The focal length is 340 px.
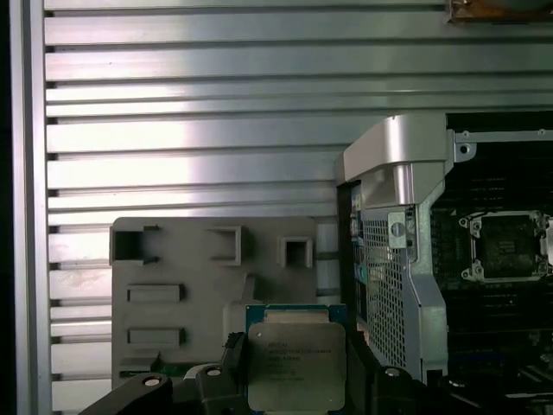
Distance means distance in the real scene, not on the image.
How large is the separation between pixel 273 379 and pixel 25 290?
347mm

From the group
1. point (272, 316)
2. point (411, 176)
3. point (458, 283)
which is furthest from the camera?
point (458, 283)

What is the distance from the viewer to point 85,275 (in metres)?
0.37

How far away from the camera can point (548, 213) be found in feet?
1.20

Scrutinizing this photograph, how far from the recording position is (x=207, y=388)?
101 millimetres

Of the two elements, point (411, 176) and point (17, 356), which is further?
point (17, 356)

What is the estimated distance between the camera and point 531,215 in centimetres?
36.3

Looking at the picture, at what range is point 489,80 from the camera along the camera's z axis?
1.270 feet

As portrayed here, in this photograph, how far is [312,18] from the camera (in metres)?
0.38

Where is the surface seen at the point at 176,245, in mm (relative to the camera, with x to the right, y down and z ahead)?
(-106, 36, 367)

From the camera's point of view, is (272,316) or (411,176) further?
(411,176)

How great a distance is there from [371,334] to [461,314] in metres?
0.12

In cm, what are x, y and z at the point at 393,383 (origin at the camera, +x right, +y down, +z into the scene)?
(3.8, 5.5, 10.8)

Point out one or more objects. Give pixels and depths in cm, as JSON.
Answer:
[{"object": "cpu", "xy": [295, 367], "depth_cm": 14.8}]

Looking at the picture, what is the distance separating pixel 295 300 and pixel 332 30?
30.3cm

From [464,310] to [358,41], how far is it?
12.44 inches

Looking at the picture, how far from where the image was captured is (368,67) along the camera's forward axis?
1.256 feet

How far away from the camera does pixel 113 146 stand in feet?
1.23
